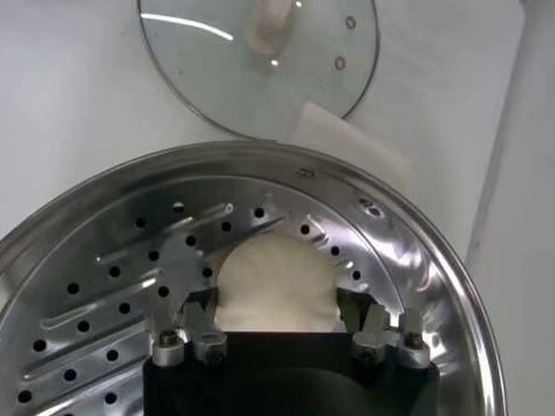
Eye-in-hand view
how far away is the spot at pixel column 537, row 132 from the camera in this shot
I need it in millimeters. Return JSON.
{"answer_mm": 474}
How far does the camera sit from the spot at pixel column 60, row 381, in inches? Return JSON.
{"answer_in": 8.9}
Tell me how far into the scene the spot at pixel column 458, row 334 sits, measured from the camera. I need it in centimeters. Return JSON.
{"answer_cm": 24.4}
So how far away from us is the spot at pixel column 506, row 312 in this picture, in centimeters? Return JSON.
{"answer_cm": 42.5}
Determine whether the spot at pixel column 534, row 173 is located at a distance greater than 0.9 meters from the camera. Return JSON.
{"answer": false}
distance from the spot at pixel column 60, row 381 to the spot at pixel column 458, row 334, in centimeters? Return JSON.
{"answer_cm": 25.6}
